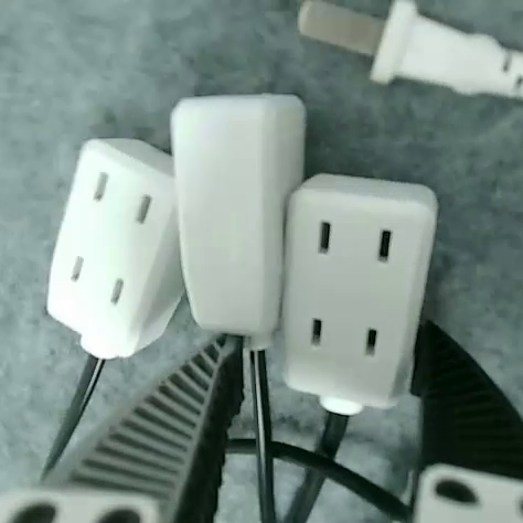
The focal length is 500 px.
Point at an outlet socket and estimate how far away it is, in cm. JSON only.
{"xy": [358, 266], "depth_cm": 11.7}
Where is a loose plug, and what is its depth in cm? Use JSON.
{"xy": [444, 56], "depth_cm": 12.1}
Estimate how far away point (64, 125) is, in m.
0.155
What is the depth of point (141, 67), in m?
0.146
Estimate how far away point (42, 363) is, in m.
0.183
